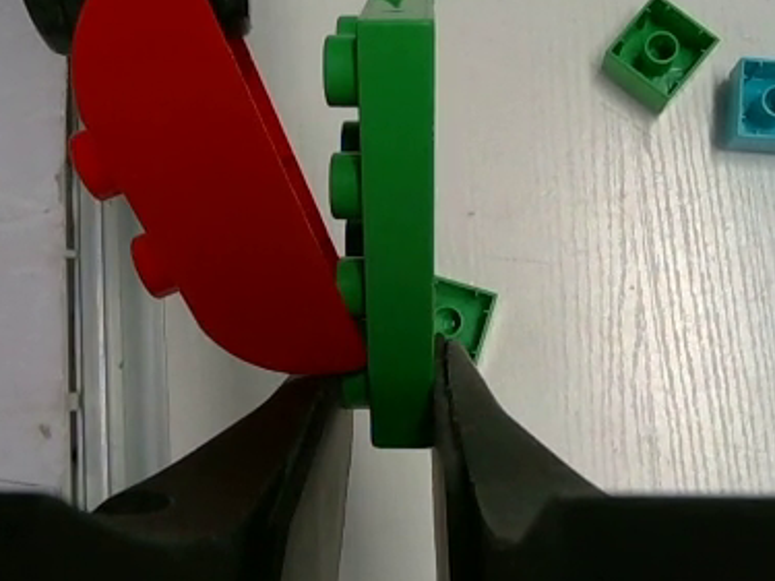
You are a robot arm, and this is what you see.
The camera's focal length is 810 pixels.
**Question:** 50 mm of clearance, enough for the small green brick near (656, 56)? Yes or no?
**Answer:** yes

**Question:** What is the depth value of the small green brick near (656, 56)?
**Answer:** ~0.330 m

